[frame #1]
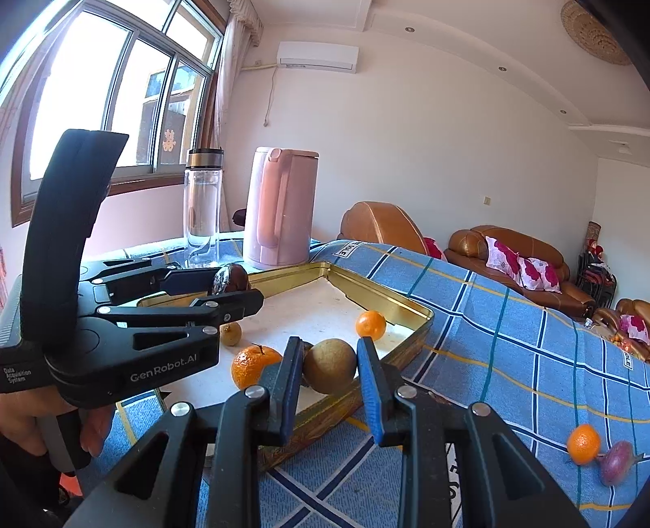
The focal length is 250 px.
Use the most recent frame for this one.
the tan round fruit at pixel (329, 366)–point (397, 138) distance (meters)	2.59
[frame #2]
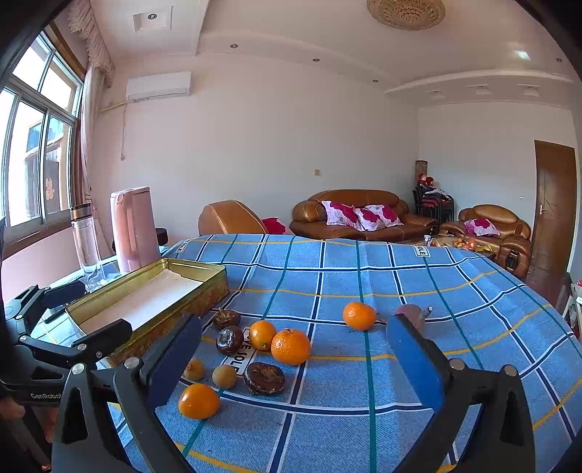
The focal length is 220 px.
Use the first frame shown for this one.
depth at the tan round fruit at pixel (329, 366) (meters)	0.11
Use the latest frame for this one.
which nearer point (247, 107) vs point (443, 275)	point (443, 275)
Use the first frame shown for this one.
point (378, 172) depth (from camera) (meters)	2.29
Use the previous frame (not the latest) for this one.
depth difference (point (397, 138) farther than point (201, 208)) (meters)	1.79
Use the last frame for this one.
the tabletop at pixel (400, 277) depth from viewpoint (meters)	0.41
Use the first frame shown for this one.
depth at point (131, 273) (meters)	0.13
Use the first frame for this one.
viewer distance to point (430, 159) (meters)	2.21
